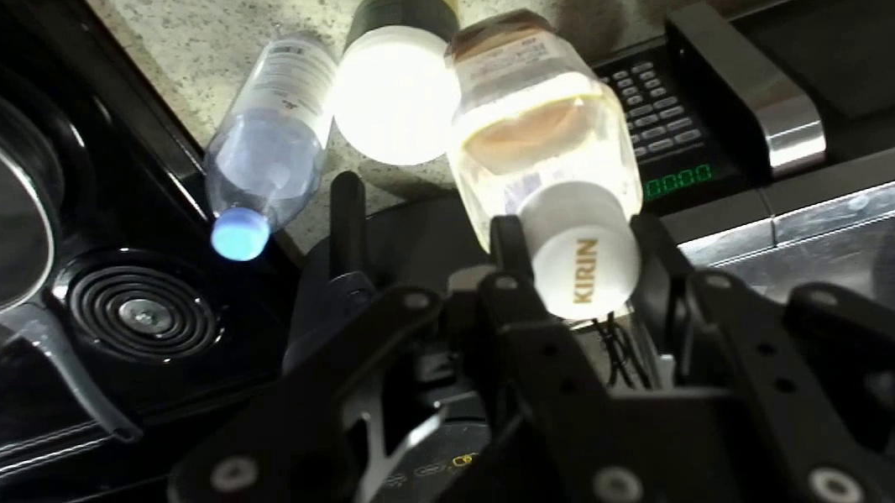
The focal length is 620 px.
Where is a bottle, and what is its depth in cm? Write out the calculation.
Pixel: (541, 149)
Edges: (459, 189), (630, 145)
Span in the image = √((630 − 459)² + (189 − 145)²) = 177 px
Real span ≈ 5.8 cm
Distance = focal length × real span / span in the image = 620 × 5.8 / 177 = 20.3 cm
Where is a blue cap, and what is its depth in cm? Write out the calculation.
Pixel: (239, 231)
Edges: (215, 222), (264, 246)
Span in the image = √((264 − 215)² + (246 − 222)²) = 55 px
Real span ≈ 3.2 cm
Distance = focal length × real span / span in the image = 620 × 3.2 / 55 = 36.1 cm
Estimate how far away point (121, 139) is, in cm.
55.8
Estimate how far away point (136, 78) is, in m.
0.569
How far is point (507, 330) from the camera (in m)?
0.105
